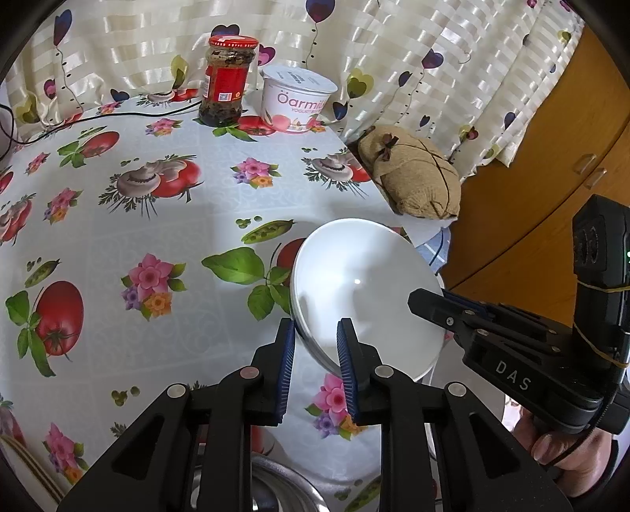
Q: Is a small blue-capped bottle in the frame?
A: no
Q: Where along the depth axis is the worktop at (197,244), counting from the camera (mm)? Roughly is fine.
A: 192 millimetres
Q: Tell which is farther away: the spot at (356,68) or the yogurt tub.
A: the spot at (356,68)
Q: Where in the image do you see the red-lidded jar, and how far from the camera (in mm)?
A: (226,81), 229 millimetres
Q: Distance of the spot at (457,243) from the lens (mm)? Roughly is fine.
A: 839 millimetres
Q: What distance is the spot at (228,233) from the camera at (mm)? Roughly is fine.
A: 209 millimetres
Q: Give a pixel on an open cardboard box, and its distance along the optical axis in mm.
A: no open cardboard box visible
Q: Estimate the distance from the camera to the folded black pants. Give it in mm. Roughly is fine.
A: not found
